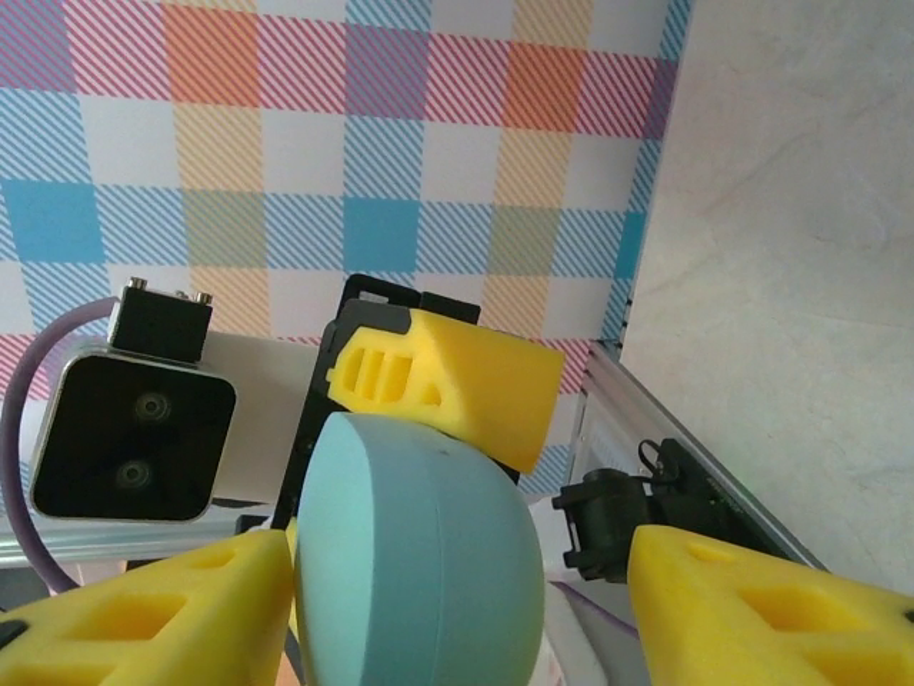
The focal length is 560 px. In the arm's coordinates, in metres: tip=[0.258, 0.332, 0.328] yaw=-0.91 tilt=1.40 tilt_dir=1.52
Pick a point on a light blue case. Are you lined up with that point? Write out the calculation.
Light blue case: at (420, 565)
Where the gripper would land if lowered straight down: (459, 556)
Error right in the image ≈ 0.030 m (as if seen from straight overhead; perspective puts the point's pixel left of the landing spot)
Error up in the image ≈ 0.002 m
Image right, in the arm's axes = (cos(yaw), sin(yaw)) = (cos(-0.91), sin(-0.91)) = (0.614, -0.790)
Image up, in the arm's axes = (-sin(yaw), cos(yaw)) = (0.790, 0.614)
Move = error right · image right + error up · image up = 0.030 · (0.614, -0.790) + 0.002 · (0.790, 0.614) = (0.020, -0.022) m
Goal = tip + move = (0.258, 0.332) + (0.020, -0.022) = (0.278, 0.310) m
Length of the move = √(0.020² + (-0.022)²) = 0.030 m
Lined up (within 0.02 m)? 0.030 ≥ 0.02, so no
